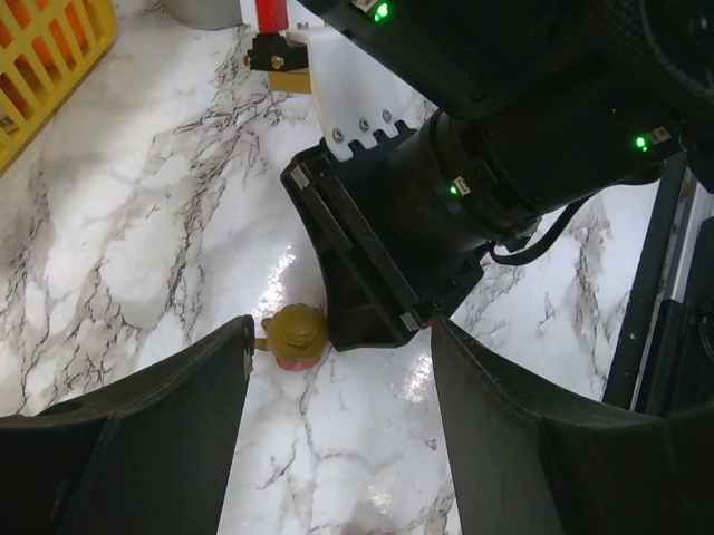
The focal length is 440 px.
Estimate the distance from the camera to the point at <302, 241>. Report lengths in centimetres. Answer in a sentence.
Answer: The distance from the camera to the point at <302, 241> comes out to 30.6cm.
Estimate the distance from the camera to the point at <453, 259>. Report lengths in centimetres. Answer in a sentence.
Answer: The distance from the camera to the point at <453, 259> comes out to 21.1cm.
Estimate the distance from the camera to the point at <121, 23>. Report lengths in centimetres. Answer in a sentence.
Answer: The distance from the camera to the point at <121, 23> comes out to 32.1cm.
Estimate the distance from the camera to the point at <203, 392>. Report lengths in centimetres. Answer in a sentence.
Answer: The distance from the camera to the point at <203, 392> comes out to 10.4cm.
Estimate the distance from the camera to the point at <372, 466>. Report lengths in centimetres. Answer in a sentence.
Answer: The distance from the camera to the point at <372, 466> comes out to 27.9cm.
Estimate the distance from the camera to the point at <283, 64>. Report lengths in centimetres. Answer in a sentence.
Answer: The distance from the camera to the point at <283, 64> comes out to 19.5cm.
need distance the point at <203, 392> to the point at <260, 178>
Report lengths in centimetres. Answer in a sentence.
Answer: The Euclidean distance from the point at <203, 392> to the point at <260, 178> measures 23.0cm.
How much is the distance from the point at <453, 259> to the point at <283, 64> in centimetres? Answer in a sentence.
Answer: The point at <453, 259> and the point at <283, 64> sit about 11.9cm from each other.
